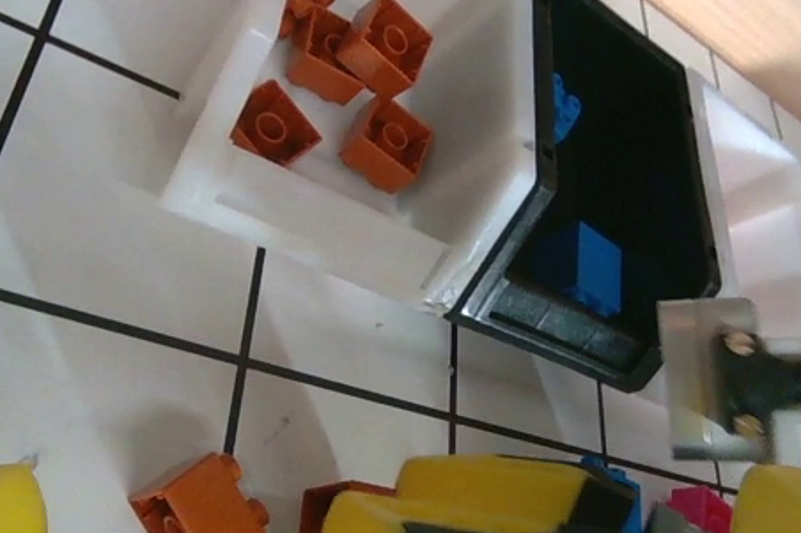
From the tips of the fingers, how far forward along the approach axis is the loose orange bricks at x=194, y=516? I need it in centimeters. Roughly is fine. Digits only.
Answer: 7
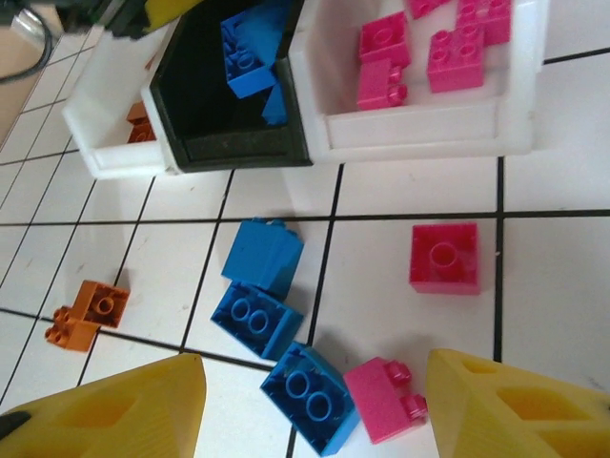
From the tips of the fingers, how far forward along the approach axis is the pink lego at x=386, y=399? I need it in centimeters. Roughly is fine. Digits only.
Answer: 5
